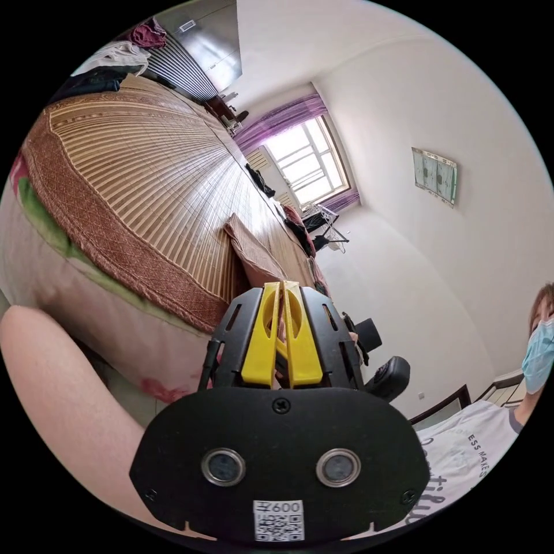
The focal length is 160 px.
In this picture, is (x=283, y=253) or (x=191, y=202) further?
(x=283, y=253)

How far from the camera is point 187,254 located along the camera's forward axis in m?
0.289

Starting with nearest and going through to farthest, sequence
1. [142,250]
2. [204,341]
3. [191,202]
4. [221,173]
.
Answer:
[142,250] < [204,341] < [191,202] < [221,173]

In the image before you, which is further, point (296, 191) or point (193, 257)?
point (296, 191)

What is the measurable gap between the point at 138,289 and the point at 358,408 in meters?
0.248

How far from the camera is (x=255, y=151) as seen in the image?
365.6 cm

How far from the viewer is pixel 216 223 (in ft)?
1.510

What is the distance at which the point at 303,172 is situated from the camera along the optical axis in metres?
4.222

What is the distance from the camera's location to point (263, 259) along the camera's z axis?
0.659m

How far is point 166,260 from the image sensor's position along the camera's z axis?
232 millimetres

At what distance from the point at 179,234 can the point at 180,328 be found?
187 mm

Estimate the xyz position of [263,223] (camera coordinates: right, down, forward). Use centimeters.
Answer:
(-9.7, -36.6, 98.4)

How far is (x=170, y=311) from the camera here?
207 mm

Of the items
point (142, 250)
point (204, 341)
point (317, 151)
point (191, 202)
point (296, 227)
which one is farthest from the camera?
point (317, 151)

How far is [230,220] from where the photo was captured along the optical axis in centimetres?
52.6

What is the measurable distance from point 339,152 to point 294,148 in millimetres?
1329

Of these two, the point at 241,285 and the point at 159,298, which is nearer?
the point at 159,298

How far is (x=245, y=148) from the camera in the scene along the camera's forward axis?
133.02 inches

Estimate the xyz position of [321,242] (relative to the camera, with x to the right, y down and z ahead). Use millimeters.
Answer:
(1024, -945, 3826)

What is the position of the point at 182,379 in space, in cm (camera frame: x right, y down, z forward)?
(-17.1, 17.3, 22.8)

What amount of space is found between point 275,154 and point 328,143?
1.619 m

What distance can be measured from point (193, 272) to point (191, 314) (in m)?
0.086

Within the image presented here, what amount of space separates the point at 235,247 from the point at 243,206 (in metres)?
0.428
